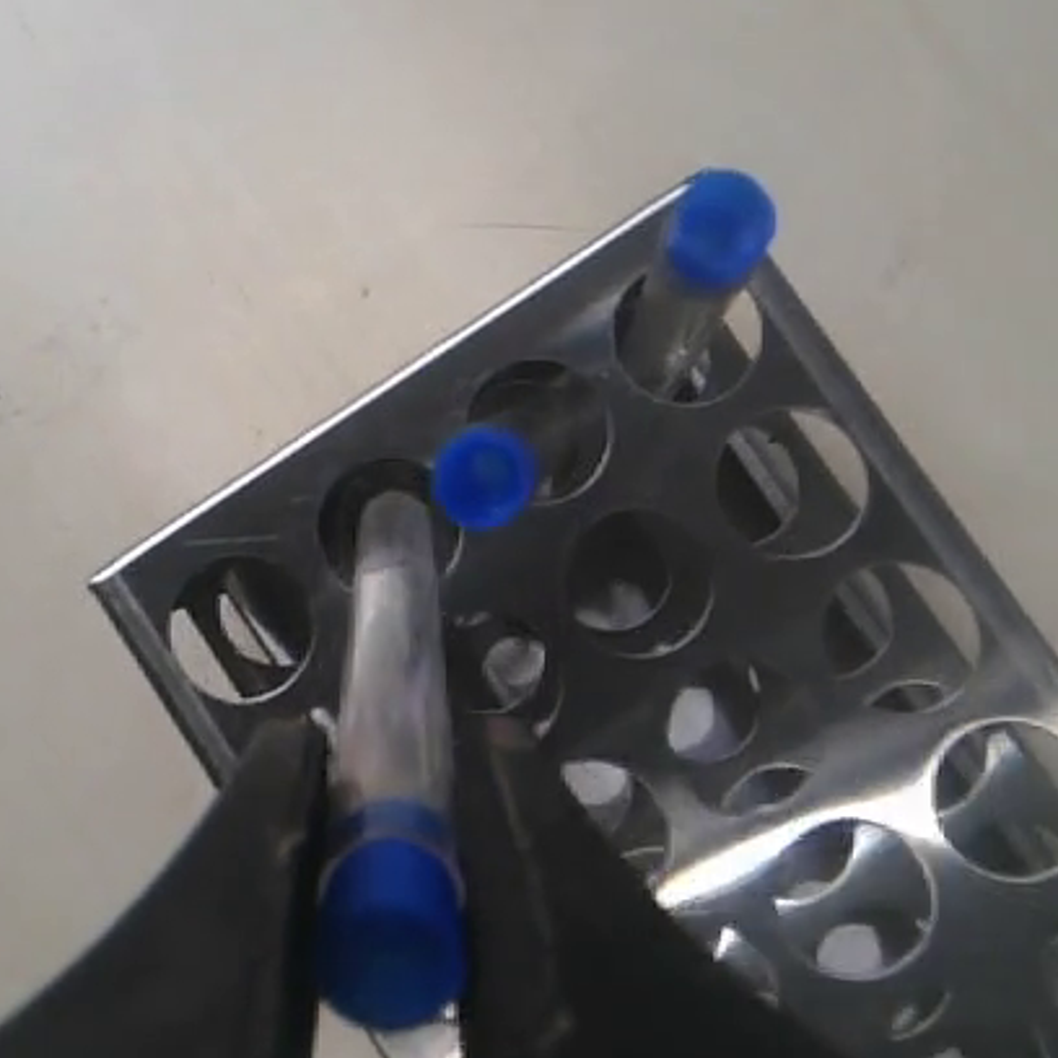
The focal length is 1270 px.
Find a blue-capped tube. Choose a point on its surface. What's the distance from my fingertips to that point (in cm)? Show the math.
Where the fingertips would meet: at (395, 810), depth ≈ 12.0 cm
Blue-capped tube: at (719, 229), depth ≈ 14.6 cm
Ahead = object depth - fingertip depth = 14.6 - 12.0 = 2.6 cm
Right of the fingertips ≈ 3.7 cm
Down from the fingertips ≈ -5.9 cm
Total distance = sqrt(ahead^2 + right^2 + down^2) = sqrt(2.6^2 + 3.7^2 + (-5.9)^2) = 7.4 cm
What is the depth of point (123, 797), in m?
0.26
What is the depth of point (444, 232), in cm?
26.1
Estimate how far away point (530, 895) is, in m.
0.09
